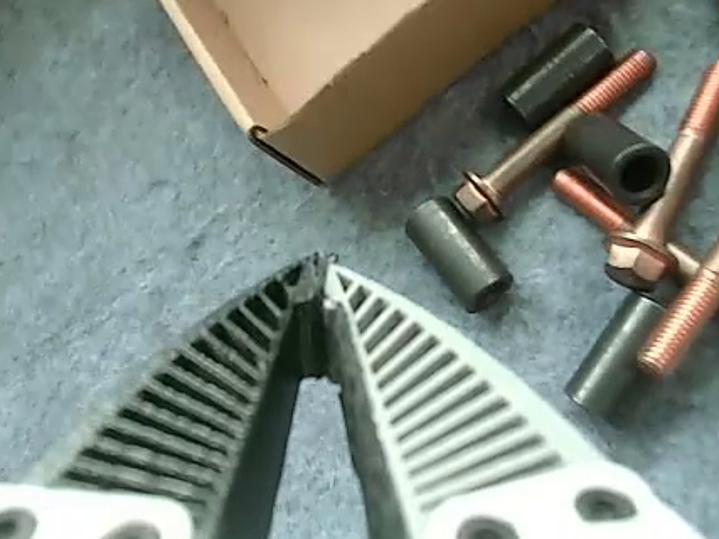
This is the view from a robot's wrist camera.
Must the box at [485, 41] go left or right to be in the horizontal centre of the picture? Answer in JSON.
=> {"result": "left"}
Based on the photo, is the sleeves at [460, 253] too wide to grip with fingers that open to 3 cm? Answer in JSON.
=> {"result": false}
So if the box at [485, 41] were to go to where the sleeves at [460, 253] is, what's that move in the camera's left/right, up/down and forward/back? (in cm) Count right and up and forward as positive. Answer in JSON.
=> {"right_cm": -1.2, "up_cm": -6.8, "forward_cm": -2.6}
